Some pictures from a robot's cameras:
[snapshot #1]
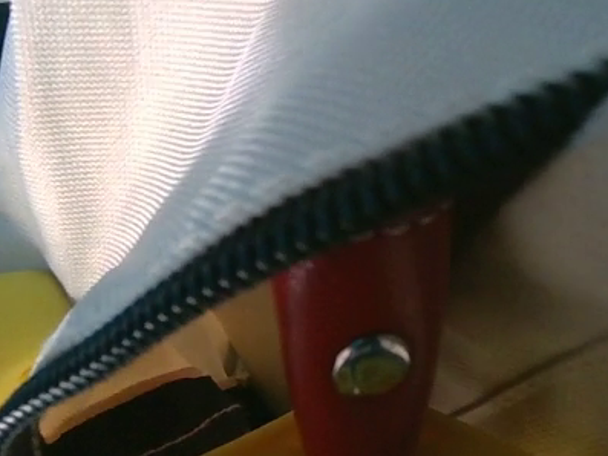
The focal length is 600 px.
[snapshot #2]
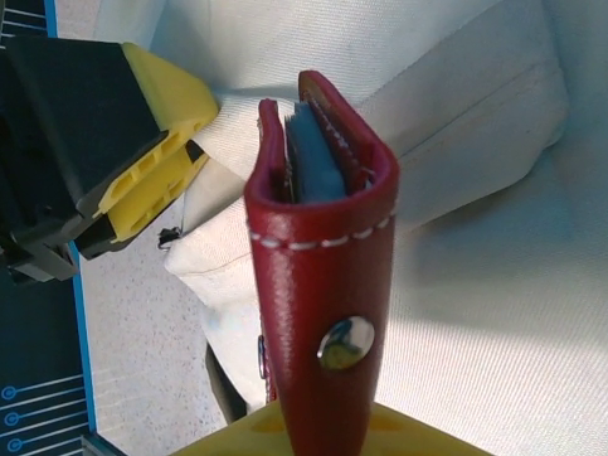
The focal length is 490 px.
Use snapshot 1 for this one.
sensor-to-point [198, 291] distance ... 5.9 cm
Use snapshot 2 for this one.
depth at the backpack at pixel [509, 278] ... 14.8 cm
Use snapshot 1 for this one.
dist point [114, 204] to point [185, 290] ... 6.3 cm
